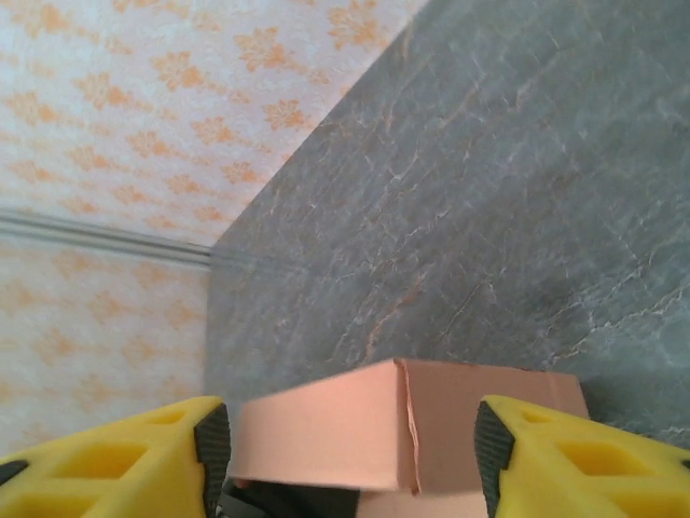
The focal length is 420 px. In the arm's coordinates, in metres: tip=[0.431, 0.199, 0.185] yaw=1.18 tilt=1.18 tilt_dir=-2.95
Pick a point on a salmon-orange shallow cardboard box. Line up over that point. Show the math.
Salmon-orange shallow cardboard box: pixel (384, 428)
Where the gripper would land: (653, 428)
Offset right in the picture ≈ -0.029 m
Offset up in the picture ≈ -0.002 m
Picture right, in the arm's axes = (cos(yaw), sin(yaw)) = (cos(1.18), sin(1.18)) = (0.381, 0.925)
Picture up, in the arm's axes = (-sin(yaw), cos(yaw)) = (-0.925, 0.381)
Move = offset right × picture right + offset up × picture up = -0.029 × (0.381, 0.925) + (-0.002) × (-0.925, 0.381) = (-0.009, -0.028) m
Target = tip + move = (0.431, 0.199) + (-0.009, -0.028) = (0.422, 0.171) m
Distance to move = √((-0.009)² + (-0.028)²) = 0.029 m
Lined up before the move (within 0.02 m)? 0.029 ≥ 0.02, so no
